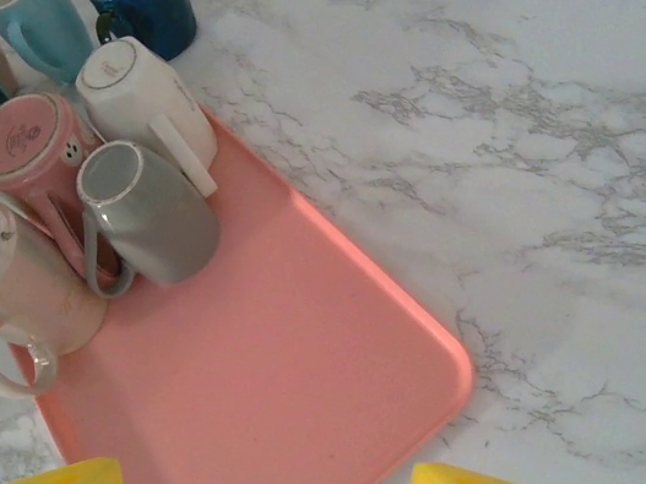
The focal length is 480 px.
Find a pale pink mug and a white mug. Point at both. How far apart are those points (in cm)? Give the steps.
Pale pink mug: at (33, 143), depth ≈ 34.1 cm
White mug: at (136, 98), depth ≈ 34.7 cm
Difference across the image ≈ 8.0 cm
Depth difference = 34.7 - 34.1 = 0.6 cm
Total distance = sqrt(difference across the image^2 + depth difference^2) = sqrt(8.0^2 + 0.6^2) = 8.0 cm
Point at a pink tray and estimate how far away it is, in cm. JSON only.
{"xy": [256, 391], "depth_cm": 34.5}
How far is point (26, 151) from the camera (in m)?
0.341
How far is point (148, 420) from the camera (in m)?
0.361
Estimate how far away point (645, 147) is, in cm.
33.1
